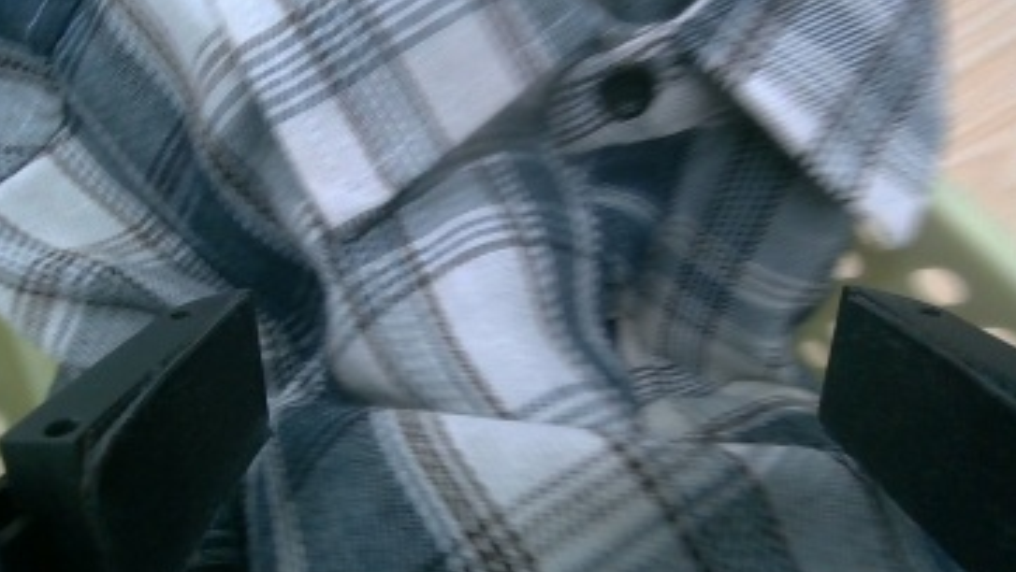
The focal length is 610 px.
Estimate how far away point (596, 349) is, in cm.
9.9
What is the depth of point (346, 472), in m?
0.08
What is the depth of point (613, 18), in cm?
11.2
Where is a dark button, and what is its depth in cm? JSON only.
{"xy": [627, 91], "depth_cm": 11.4}
